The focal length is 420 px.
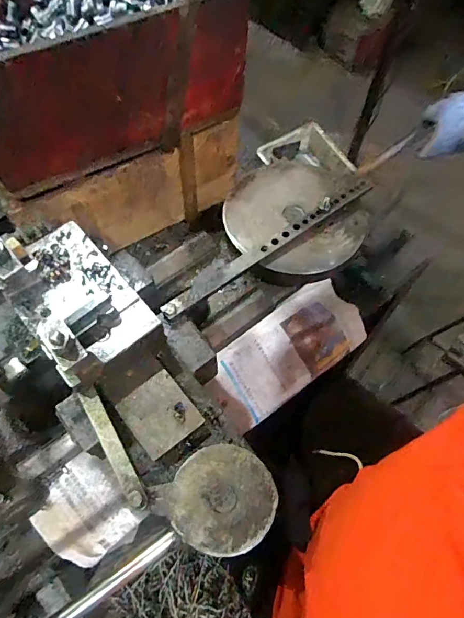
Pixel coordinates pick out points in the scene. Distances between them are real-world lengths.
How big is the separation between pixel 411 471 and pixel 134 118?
1.686ft

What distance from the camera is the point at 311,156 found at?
81.9cm

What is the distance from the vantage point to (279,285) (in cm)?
56.7

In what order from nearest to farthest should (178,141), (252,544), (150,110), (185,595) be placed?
(252,544) → (150,110) → (178,141) → (185,595)

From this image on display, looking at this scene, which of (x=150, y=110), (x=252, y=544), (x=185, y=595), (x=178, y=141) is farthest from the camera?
(x=185, y=595)

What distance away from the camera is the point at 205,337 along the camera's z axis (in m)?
0.499

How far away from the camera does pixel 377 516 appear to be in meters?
0.325

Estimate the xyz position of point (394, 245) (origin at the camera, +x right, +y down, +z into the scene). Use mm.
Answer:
(273, -101, 727)

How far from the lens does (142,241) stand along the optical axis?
0.731m

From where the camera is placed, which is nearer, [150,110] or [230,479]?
[230,479]

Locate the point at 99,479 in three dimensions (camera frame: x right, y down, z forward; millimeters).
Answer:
(-175, 225, 519)

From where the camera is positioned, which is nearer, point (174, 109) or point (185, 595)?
point (174, 109)

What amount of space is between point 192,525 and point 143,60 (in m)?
0.510

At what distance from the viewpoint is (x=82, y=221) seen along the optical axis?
636 mm

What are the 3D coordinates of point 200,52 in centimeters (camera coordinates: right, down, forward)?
(-3.9, -30.4, 54.2)

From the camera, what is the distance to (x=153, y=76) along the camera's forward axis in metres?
0.535

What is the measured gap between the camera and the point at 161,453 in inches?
15.99

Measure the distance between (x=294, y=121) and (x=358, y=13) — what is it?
0.523m

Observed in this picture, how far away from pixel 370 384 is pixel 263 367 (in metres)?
0.888

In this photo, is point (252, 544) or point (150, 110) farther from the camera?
point (150, 110)

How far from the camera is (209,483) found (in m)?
0.380

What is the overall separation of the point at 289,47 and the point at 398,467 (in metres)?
2.407

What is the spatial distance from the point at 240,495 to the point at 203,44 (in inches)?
20.29
